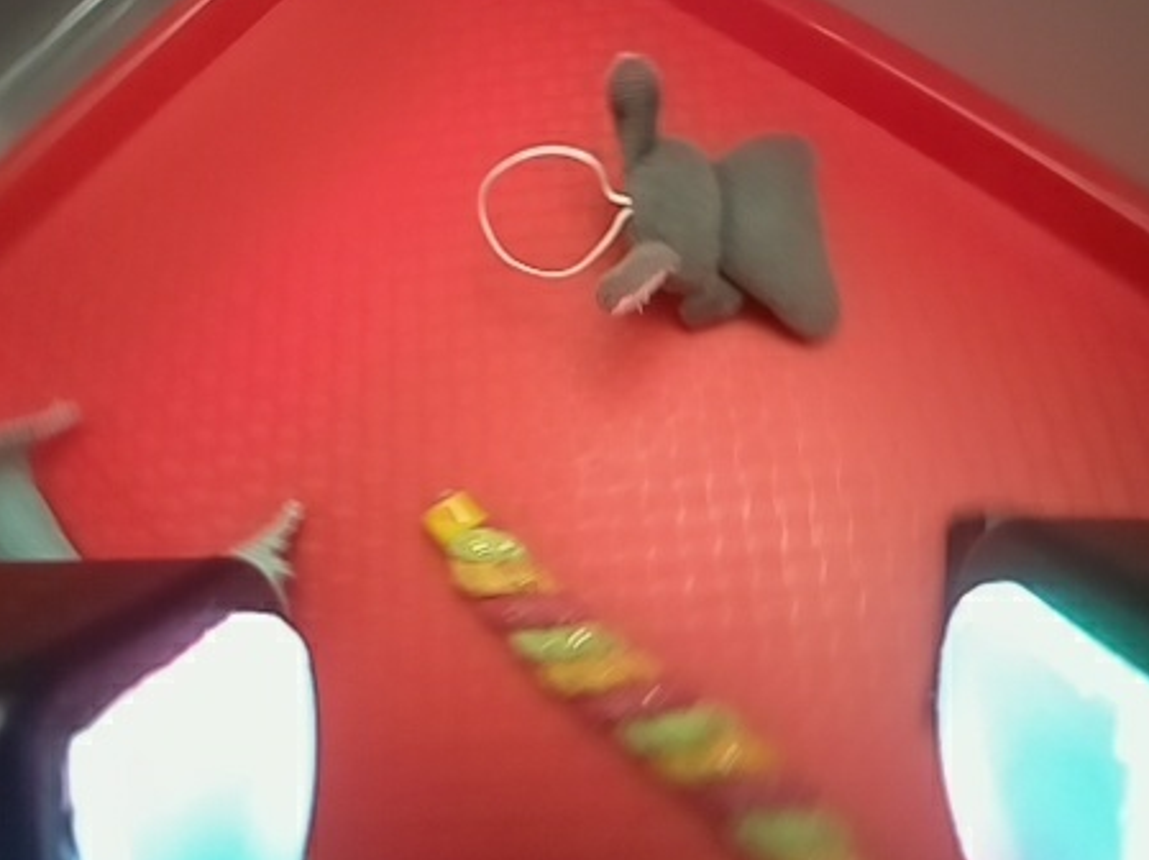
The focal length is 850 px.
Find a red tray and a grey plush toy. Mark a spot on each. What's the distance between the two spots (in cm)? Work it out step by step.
Red tray: pixel (229, 254), depth ≈ 26.5 cm
Grey plush toy: pixel (730, 229), depth ≈ 24.2 cm
Difference in the image plane ≈ 15.4 cm
Depth difference = 26.5 − 24.2 = 2.3 cm
Distance = √(difference in the image plane² + depth difference²) = √(15.4² + 2.3²) = 15.6 cm
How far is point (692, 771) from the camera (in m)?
0.207
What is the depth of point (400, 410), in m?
0.245
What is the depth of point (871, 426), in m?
0.236
